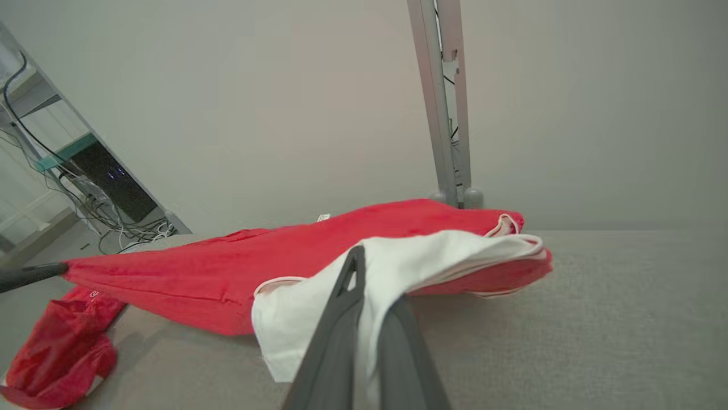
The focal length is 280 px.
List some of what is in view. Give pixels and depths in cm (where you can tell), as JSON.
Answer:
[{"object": "metal-framed rack", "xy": [34, 108]}, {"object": "dark box", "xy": [111, 182], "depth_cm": 145.5}]

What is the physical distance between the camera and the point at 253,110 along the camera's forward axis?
23.06 inches

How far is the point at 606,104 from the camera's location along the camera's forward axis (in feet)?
1.30

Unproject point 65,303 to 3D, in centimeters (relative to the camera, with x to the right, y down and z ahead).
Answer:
(-38.3, 12.6, 34.2)

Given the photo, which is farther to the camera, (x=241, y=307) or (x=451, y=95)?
(x=451, y=95)

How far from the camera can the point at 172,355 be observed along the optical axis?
0.974 feet

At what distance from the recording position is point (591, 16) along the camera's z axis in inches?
13.30

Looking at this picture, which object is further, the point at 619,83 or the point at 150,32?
the point at 150,32

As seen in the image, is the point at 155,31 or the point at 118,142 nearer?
the point at 155,31

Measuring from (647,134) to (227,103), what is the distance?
74.9 centimetres

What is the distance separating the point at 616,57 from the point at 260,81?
0.56 metres

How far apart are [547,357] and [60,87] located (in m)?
1.17

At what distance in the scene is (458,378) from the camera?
0.21 metres

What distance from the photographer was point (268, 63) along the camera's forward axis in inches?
19.92

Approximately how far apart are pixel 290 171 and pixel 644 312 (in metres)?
0.63

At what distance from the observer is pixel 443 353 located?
223 mm

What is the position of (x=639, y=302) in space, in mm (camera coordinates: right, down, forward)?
(223, 79, 219)

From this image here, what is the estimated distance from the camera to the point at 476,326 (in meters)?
0.24
